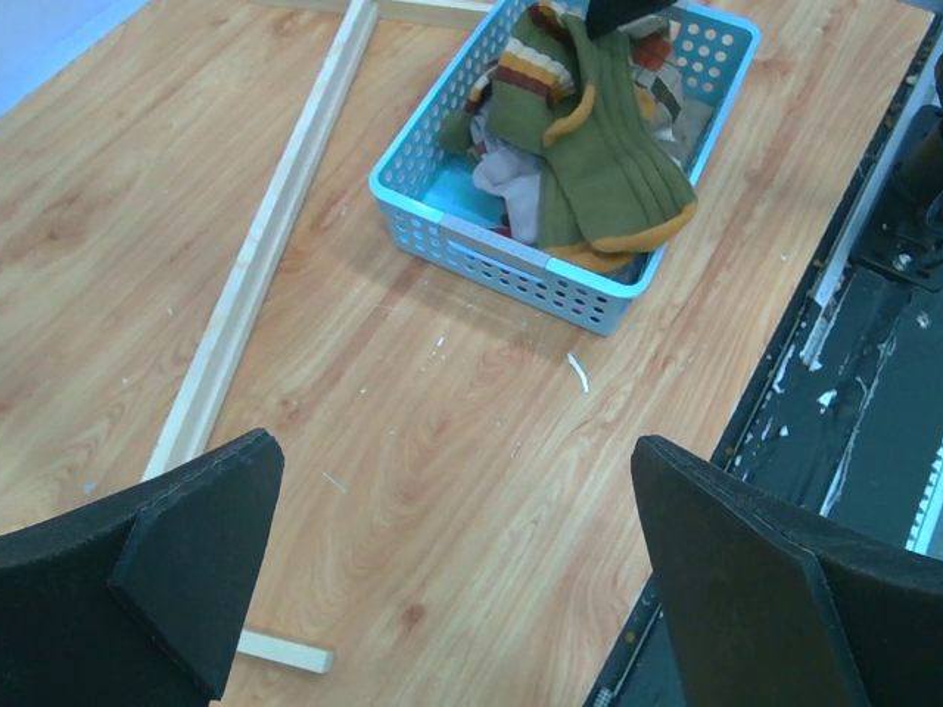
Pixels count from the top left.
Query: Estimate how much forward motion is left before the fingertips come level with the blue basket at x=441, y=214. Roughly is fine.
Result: 11 inches
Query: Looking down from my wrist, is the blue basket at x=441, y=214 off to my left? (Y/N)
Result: Y
